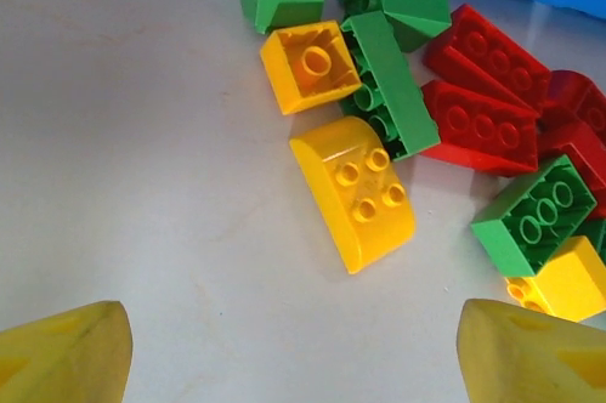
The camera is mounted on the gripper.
<question>Coming at the long green brick seen at (545, 203) from the side opposite the gripper: is that from the right or left in the image?</question>
<answer>right</answer>
<question>Cutting the photo along a vertical line between the long green brick seen at (545, 203) and the orange hollow brick seen at (307, 63), which half, right or left, would the orange hollow brick seen at (307, 63) end up in?</question>
<answer>left</answer>
